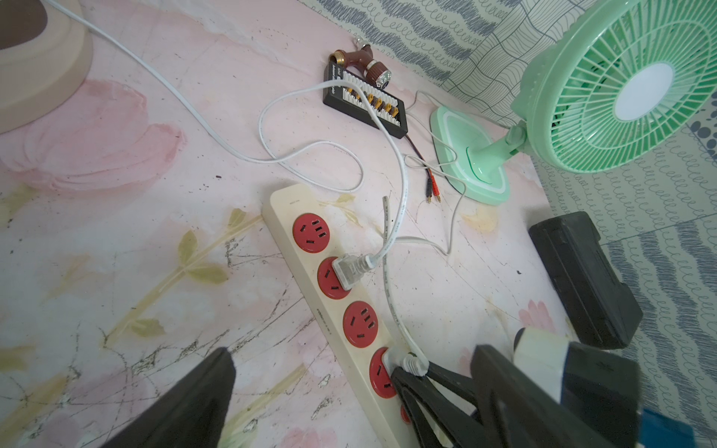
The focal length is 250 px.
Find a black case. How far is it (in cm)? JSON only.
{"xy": [601, 305], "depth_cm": 45.0}
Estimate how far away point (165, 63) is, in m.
0.256
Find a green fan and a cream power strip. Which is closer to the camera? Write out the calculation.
Green fan: at (621, 83), depth ≈ 29.2 cm
Cream power strip: at (354, 330), depth ≈ 22.2 cm
Comparison: 22.2 < 29.2
Answer: cream power strip
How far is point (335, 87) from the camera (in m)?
0.353
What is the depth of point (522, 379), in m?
0.075
